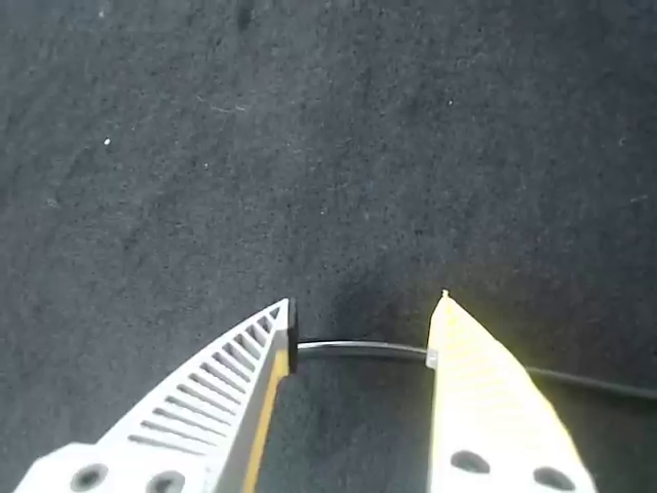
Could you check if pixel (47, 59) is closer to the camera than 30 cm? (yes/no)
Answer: Yes
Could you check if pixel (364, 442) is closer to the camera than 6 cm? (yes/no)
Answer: No
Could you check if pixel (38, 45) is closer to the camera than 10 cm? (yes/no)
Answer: No
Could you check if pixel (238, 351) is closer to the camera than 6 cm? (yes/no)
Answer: No
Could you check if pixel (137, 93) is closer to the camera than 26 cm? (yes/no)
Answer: Yes
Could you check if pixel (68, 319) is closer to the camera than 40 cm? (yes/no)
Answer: Yes
